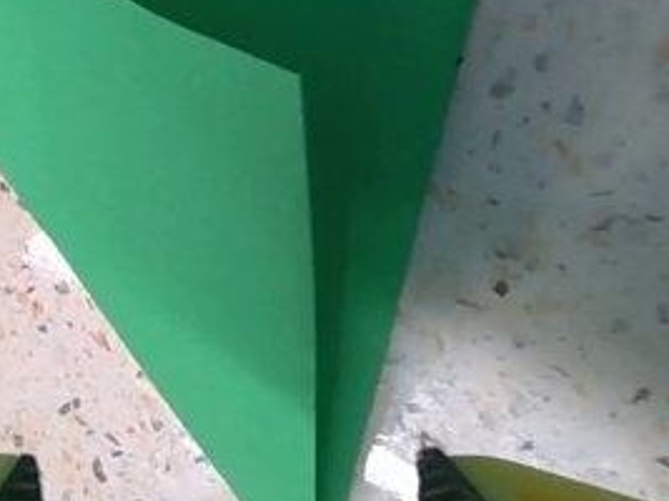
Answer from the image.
Q1. Depth estimate for pixel (329,3), please.
A1. about 136mm

Q2. How far is pixel (329,3) to pixel (294,449)?
A2. about 66mm

Q3. Please tell me the depth of pixel (409,166) as seen from the camera.
A3. about 139mm

Q4. If I'm looking through this camera, how far away is pixel (299,346)?
A4. about 146mm

